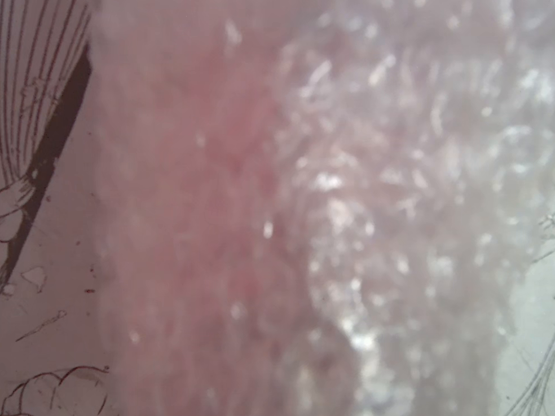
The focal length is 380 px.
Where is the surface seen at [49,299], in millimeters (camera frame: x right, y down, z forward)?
(-71, 27, 126)

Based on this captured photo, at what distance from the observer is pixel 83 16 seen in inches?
4.46

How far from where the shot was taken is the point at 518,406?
0.12 meters

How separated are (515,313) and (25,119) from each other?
0.16 metres

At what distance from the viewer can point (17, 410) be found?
0.434 feet

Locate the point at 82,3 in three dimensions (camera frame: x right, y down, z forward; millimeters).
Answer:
(-56, -56, 113)

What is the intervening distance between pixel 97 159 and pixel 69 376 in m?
0.07

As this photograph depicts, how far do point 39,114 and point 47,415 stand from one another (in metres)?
0.09

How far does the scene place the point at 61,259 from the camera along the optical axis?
12.4 cm

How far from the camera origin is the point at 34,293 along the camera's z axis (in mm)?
126

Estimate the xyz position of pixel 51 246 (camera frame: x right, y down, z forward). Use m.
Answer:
(-0.070, 0.011, 0.124)

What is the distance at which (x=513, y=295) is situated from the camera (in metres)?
0.11

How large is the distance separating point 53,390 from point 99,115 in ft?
0.28

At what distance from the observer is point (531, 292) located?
0.369 feet

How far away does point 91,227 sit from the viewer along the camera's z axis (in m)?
0.12

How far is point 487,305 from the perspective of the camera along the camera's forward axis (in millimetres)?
110
